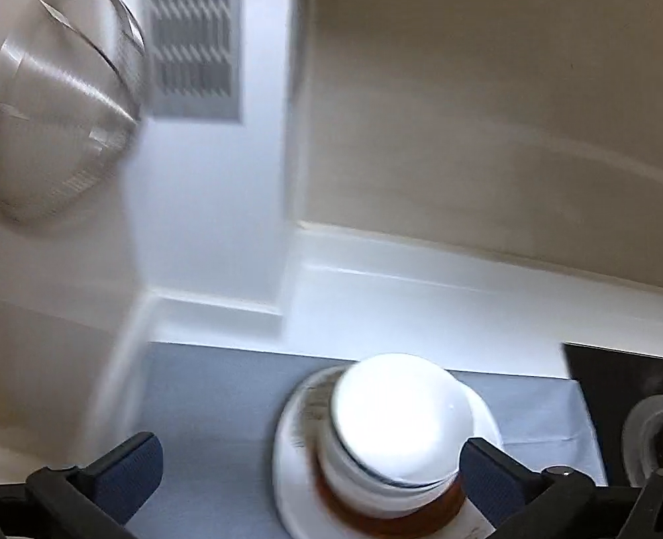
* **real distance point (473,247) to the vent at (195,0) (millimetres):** 489
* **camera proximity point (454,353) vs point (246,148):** point (246,148)
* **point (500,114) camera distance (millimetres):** 544
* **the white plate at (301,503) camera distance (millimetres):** 414
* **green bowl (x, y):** not in the image
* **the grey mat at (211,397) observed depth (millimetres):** 493
